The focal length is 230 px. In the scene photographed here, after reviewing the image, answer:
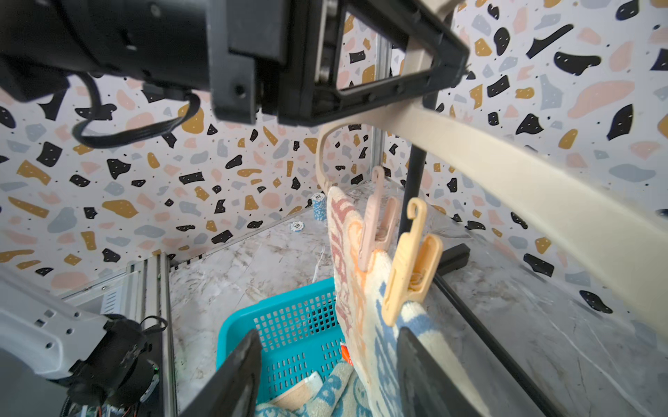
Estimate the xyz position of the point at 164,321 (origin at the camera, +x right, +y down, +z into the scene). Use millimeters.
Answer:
(-322, 209, 456)

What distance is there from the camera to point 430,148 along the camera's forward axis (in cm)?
10.8

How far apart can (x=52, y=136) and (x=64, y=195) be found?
114 mm

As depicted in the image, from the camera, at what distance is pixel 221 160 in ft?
2.004

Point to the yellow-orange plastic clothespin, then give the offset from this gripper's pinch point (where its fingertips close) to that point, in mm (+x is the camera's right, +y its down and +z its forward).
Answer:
[412, 260], offset (42, -25, 25)

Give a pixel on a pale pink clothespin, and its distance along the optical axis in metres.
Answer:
(372,222), 0.162 metres

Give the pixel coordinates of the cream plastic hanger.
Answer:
[506, 173]

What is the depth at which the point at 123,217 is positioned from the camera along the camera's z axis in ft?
1.813

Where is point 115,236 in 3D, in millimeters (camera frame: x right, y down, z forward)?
(-514, 65, 562)

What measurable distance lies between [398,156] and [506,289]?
0.466m

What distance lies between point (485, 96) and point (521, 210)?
0.568 meters

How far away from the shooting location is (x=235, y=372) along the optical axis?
0.230 feet

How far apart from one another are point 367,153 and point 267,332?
25.28 inches

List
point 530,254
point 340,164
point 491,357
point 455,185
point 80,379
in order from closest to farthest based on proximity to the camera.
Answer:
1. point 80,379
2. point 491,357
3. point 530,254
4. point 455,185
5. point 340,164

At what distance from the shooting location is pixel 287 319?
0.406 meters

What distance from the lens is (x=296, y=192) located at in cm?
77.5

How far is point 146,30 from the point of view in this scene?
0.088 meters

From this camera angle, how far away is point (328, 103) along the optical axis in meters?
0.100

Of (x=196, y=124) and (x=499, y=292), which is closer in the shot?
(x=499, y=292)

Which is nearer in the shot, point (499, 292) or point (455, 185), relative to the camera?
point (499, 292)
